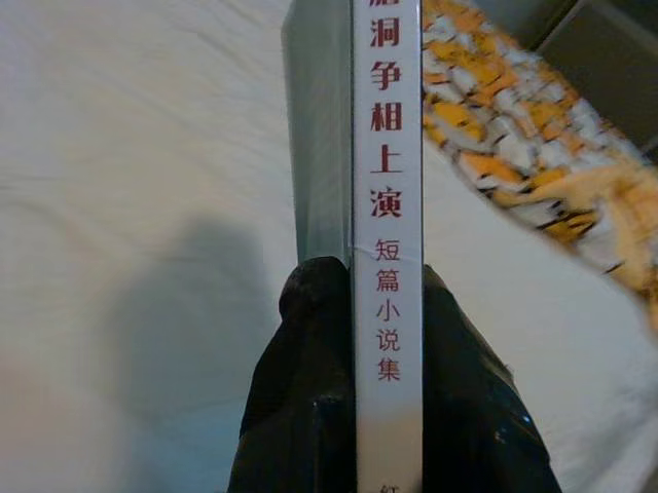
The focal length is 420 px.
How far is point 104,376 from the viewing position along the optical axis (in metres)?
0.226

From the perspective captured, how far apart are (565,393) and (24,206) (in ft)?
1.599

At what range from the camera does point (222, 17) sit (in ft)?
1.770

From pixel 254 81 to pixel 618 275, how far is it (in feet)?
1.878

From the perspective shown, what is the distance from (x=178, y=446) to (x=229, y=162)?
0.788 feet

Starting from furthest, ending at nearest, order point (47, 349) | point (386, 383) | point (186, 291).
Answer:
point (186, 291) → point (47, 349) → point (386, 383)

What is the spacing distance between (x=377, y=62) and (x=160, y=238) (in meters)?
0.263

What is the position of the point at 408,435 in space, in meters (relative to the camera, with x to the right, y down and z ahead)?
(0.011, 0.027, 0.060)

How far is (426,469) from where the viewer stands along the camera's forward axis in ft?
0.205

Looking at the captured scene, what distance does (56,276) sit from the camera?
24.4cm

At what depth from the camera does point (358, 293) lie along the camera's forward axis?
6.2cm

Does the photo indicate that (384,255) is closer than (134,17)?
Yes

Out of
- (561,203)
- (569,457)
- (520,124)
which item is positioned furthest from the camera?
(520,124)

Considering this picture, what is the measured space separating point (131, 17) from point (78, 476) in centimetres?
44.1

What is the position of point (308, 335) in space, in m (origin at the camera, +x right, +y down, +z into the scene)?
(-0.004, 0.014, 0.070)

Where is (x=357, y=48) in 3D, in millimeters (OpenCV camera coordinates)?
(4, -32, 66)

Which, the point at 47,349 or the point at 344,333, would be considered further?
the point at 47,349

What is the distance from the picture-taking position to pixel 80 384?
218mm

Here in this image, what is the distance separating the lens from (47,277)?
0.241m

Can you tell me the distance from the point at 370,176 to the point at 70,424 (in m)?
0.218

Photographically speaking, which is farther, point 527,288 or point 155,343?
point 527,288

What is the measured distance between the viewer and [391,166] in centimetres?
6.5

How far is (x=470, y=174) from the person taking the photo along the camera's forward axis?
582 mm
